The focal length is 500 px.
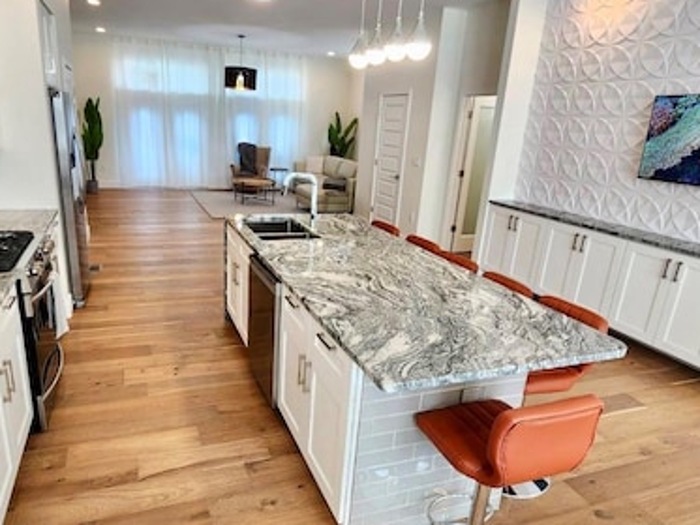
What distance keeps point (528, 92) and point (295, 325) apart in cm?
390

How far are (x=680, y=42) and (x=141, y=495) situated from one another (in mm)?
4509

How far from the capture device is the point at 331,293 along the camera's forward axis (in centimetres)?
208

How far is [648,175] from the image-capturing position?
4.02 m

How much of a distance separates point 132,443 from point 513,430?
6.04 feet

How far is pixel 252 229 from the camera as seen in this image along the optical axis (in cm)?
328

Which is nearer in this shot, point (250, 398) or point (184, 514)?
point (184, 514)

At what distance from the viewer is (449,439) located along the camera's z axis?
64.6 inches

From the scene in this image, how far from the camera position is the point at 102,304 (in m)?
3.95

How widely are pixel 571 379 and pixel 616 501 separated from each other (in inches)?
25.3

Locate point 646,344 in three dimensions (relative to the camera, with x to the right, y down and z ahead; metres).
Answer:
(2.15, 0.62, 3.79)

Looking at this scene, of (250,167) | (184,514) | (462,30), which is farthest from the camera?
(250,167)

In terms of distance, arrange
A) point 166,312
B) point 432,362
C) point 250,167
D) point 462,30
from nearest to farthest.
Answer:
point 432,362 < point 166,312 < point 462,30 < point 250,167

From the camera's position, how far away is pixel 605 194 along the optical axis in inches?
173

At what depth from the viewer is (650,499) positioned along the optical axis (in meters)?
2.34

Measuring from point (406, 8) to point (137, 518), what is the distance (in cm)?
557

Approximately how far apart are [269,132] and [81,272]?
7.47 metres

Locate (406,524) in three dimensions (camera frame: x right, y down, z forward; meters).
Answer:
(0.22, 1.06, 1.96)

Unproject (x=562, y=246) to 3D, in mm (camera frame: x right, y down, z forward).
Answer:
(1785, -118, 4405)

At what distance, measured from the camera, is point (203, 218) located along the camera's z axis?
298 inches

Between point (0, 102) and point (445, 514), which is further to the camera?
point (0, 102)

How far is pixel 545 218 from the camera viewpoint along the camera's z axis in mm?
4556

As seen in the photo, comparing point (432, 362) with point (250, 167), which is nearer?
point (432, 362)
